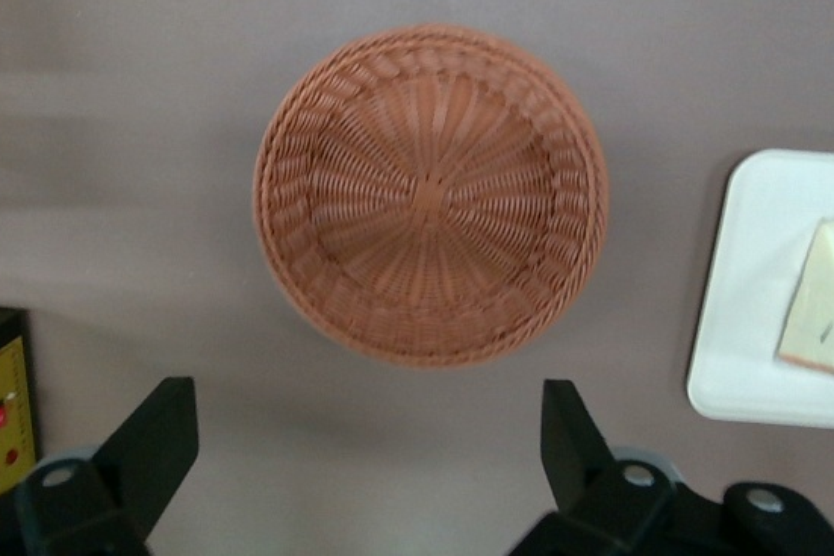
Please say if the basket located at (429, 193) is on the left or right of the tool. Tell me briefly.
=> I'd say right.
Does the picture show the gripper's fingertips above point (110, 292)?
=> No.
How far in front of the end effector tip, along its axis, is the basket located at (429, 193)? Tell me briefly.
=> About 36.7 centimetres.
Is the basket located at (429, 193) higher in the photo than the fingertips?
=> Yes.
